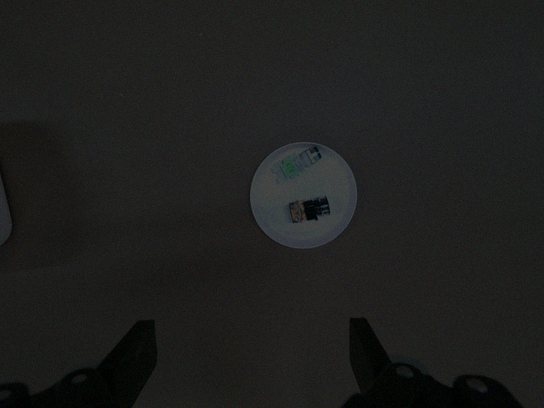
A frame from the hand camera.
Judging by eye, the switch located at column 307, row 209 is 557 millimetres from the camera.
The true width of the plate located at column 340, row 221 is 187 millimetres.
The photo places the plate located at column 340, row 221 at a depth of 582 millimetres.
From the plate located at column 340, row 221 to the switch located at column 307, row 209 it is 69 millimetres.
